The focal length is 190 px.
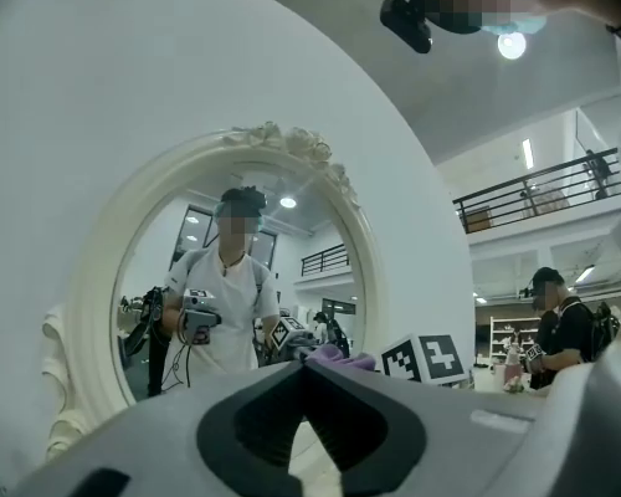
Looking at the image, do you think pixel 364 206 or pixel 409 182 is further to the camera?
pixel 409 182

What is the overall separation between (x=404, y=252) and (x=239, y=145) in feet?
1.711

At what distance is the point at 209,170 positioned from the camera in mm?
277

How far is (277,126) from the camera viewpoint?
32.4 centimetres

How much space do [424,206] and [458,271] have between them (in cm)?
59.0

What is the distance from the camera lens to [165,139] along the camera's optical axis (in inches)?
8.96

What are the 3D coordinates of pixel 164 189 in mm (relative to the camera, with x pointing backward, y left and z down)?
(-220, 203, -90)

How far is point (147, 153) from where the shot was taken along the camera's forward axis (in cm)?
20.8

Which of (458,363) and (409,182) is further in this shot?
(409,182)

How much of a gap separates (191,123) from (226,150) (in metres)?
0.085

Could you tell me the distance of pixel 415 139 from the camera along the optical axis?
1.150 metres

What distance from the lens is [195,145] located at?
246 millimetres

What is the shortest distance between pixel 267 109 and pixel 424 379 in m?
0.530

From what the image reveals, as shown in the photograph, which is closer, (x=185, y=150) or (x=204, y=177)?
(x=185, y=150)

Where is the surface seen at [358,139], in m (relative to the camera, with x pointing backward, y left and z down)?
(-0.566, -0.155, -0.350)

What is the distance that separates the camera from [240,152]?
11.67 inches

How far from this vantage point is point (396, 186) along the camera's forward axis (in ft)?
2.120
